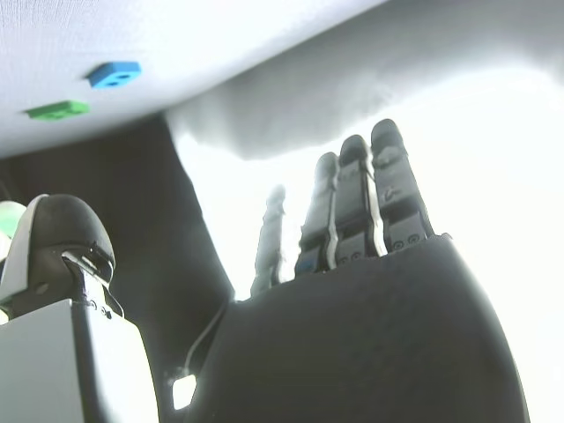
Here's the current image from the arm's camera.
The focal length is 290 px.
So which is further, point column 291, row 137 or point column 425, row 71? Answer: Point column 291, row 137.
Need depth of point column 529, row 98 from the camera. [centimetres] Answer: 26.6 cm.
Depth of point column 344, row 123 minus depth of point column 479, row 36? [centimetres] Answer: 10.9 cm.
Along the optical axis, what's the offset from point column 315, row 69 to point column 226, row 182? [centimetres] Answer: 19.4 cm.
